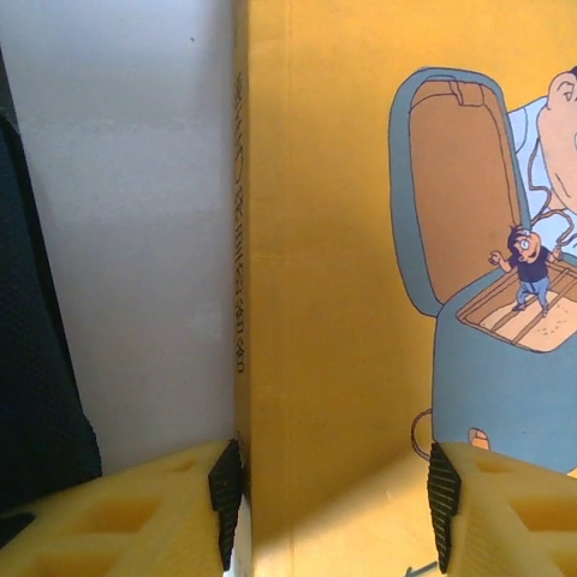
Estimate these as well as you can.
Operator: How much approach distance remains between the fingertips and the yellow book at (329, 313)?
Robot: 1.4 cm.
